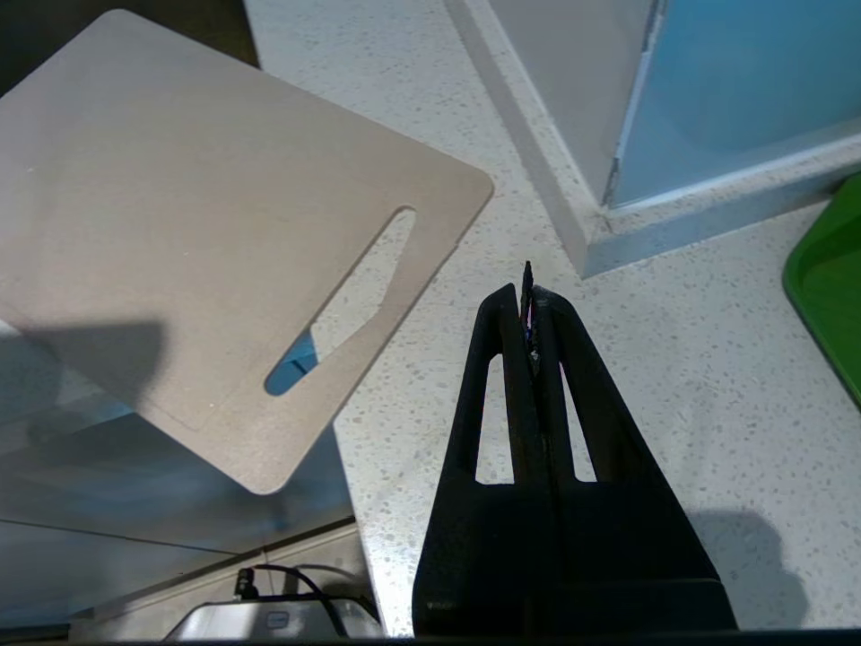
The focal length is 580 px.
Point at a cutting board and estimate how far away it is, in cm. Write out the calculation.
Position in the image: (165, 223)
Endpoints: (72, 367), (272, 76)
Size in pixels = √((272 - 72)² + (367 - 76)²) = 353 px
True size ≈ 24.7 cm
Depth = focal length × true size / size in pixels = 580 × 24.7 / 353 = 40.6 cm
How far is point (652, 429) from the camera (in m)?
0.32
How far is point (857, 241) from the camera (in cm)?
34.1
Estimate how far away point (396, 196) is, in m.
0.39
